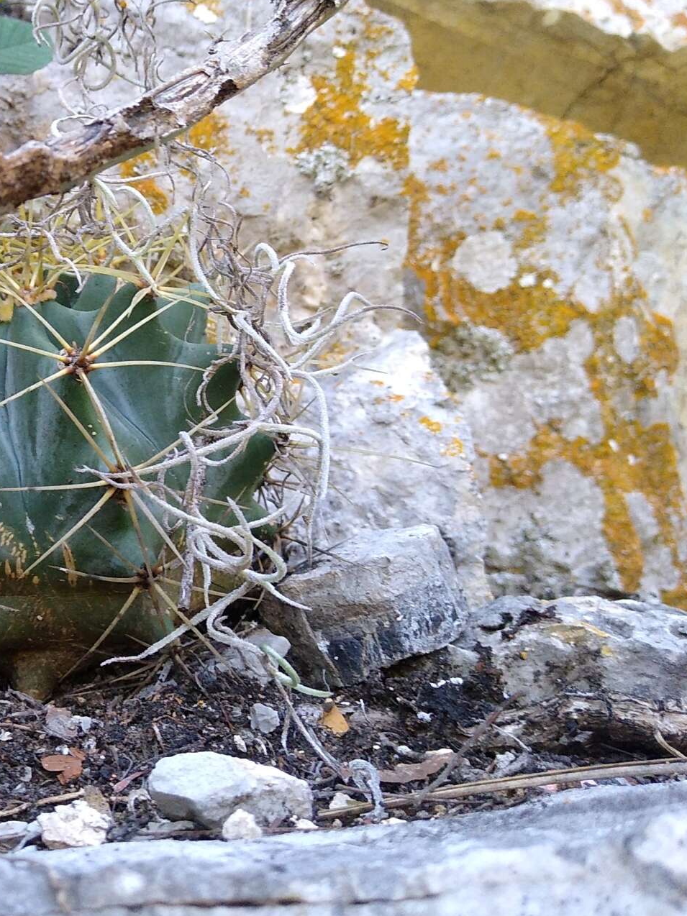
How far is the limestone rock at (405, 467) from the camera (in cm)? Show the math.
Endpoints: (394, 329), (479, 605)
Real size ≈ 8.3 cm
Size in pixels = √((479 - 394)² + (605 - 329)²) = 289 px
Focal length ≈ 2990 px
Depth = focal length × real size / size in pixels = 2990 × 8.3 / 289 = 85.9 cm
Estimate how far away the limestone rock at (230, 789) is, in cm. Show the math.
Endpoints: (147, 789), (310, 790)
Real size ≈ 3.7 cm
Size in pixels = √((310 - 147)² + (790 - 789)²) = 163 px
Depth = focal length × real size / size in pixels = 2990 × 3.7 / 163 = 67.9 cm
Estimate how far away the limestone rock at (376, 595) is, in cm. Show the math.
Endpoints: (269, 629), (451, 553)
Real size ≈ 5.0 cm
Size in pixels = √((451 - 269)² + (629 - 553)²) = 197 px
Depth = focal length × real size / size in pixels = 2990 × 5.0 / 197 = 75.9 cm
